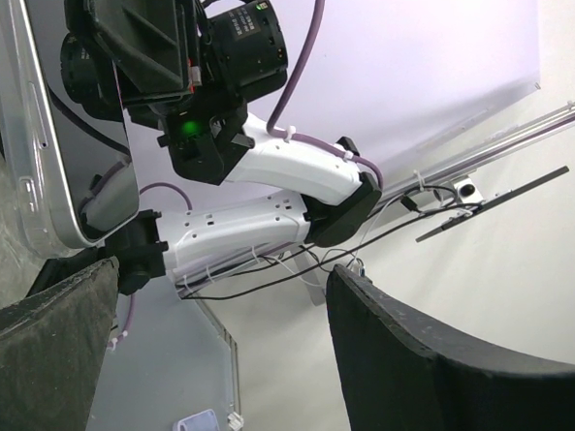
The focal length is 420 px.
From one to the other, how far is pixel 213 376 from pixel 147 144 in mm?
494

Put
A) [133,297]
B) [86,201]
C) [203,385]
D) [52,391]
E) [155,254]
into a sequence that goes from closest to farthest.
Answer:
[52,391] < [86,201] < [155,254] < [133,297] < [203,385]

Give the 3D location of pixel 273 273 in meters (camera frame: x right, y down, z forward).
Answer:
(-0.032, 0.126, 0.911)

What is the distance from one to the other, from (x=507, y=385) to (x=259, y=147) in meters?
0.375

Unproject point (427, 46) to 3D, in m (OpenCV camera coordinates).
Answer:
(0.254, -0.312, 0.805)

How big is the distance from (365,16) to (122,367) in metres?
0.692

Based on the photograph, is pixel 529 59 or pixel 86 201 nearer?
pixel 86 201

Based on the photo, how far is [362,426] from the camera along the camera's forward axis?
108 mm

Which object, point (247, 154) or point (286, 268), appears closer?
point (247, 154)

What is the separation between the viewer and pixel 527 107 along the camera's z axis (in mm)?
949

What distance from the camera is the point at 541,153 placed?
1095mm

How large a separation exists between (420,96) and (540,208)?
1.859ft

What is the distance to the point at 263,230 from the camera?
534mm

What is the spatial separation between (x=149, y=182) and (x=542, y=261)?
3.718 ft

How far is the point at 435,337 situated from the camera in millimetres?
85

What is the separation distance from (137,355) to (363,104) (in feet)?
1.994

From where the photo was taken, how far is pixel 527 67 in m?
0.894

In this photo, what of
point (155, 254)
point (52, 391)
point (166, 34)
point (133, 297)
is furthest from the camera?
point (133, 297)

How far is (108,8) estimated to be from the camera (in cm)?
15.9

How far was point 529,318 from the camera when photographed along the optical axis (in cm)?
140.4

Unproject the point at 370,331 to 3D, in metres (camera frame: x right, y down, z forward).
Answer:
(0.019, 0.027, 0.101)

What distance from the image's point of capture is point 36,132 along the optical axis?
0.114m

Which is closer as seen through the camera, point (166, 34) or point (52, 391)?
point (52, 391)
